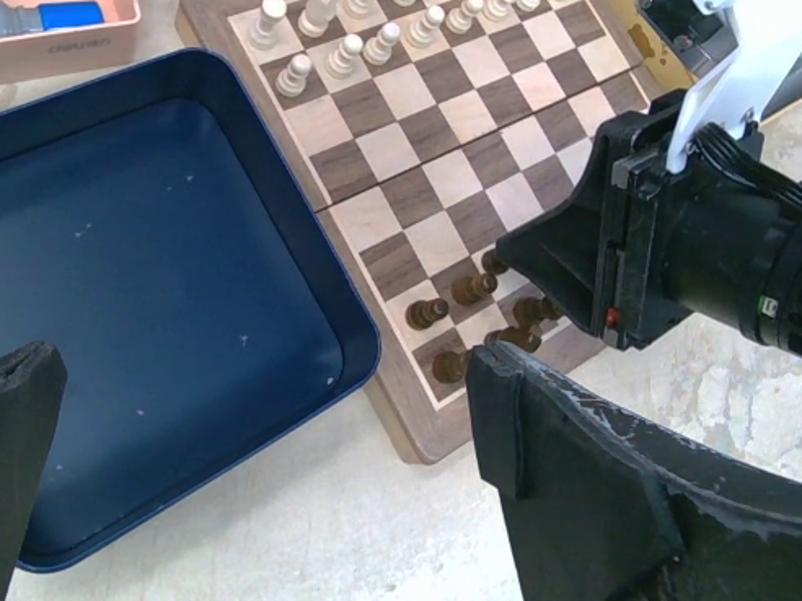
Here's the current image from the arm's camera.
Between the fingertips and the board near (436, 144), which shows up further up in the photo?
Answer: the board near (436, 144)
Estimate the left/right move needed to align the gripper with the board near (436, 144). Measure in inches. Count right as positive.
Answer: +3.2
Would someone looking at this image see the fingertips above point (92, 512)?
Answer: yes
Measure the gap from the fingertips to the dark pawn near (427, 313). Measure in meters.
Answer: 0.230
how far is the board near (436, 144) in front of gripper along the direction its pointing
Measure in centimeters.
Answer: 23.5
